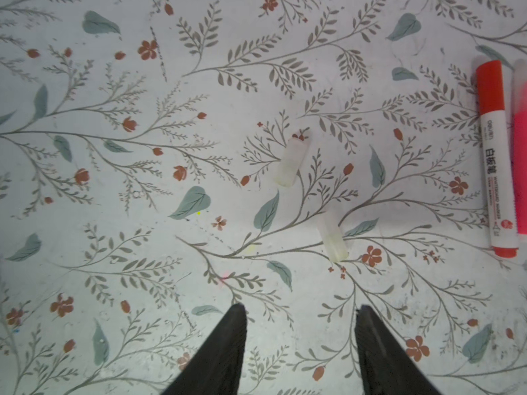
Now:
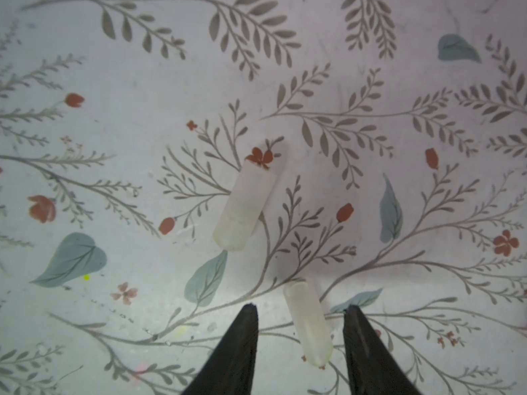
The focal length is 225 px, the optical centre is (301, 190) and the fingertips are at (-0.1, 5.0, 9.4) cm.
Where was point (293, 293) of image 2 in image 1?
[321, 219]
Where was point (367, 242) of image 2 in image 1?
[364, 187]
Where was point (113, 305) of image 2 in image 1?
[212, 231]
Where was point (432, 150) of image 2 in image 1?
[397, 129]
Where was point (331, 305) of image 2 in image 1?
[345, 230]
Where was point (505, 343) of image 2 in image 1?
[475, 261]
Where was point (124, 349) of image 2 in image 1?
[216, 261]
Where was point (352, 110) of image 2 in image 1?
[347, 110]
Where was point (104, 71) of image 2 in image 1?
[217, 100]
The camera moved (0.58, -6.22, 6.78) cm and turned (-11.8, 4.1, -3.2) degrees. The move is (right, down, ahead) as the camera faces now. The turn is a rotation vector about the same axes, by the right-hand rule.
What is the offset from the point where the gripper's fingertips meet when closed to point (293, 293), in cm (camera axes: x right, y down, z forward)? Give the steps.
In image 1: (321, 219)
Lens distortion: small
Corrected for the turn = (321, 219) rotated by (11.8, -4.1, 3.2) degrees = (304, 173)
Shift in y = 173 − 293 = -120 px
Pixels from centre = 173 − 190 = -17 px
Depth = (focal length × move down − pixels from centre × move ahead) ÷ shift = (225 × (-6.22) − (-17) × 6.78) ÷ (-120) = (-1399.5 − (-115.26)) ÷ (-120) = -1284.24 ÷ (-120) = 10.7 cm
Right of the camera ≈ -0.4 cm
Down from the camera ≈ 4.6 cm
Offset = (right, down, depth) − fingertips = (-0.4, 4.6, 10.7) − (-0.1, 5.0, 9.4) = (-0.3, -0.4, 1.3) cm
Would the fingertips close on that exact spot? maybe
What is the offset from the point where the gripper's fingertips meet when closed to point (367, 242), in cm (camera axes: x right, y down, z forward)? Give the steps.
In image 1: (364, 187)
Lens distortion: small
Corrected for the turn = (364, 187) rotated by (11.8, -4.1, 3.2) degrees = (349, 143)
Shift in y = 143 − 242 = -99 px
Pixels from centre = 143 − 190 = -47 px
Depth = (focal length × move down − pixels from centre × move ahead) ÷ shift = (225 × (-6.22) − (-47) × 6.78) ÷ (-99) = (-1399.5 − (-318.66)) ÷ (-99) = -1080.84 ÷ (-99) = 10.9 cm
Right of the camera = (x − centre x) × depth ÷ focal length = (367 − 301) × 10.9 ÷ 225 = 3.2 cm
Down from the camera = (y − centre y) × depth ÷ focal length = (242 − 190) × 10.9 ÷ 225 = 2.5 cm
Offset = (right, down, depth) − fingertips = (3.2, 2.5, 10.9) − (-0.1, 5.0, 9.4) = (3.3, -2.5, 1.5) cm
Would the fingertips close on that exact spot? no
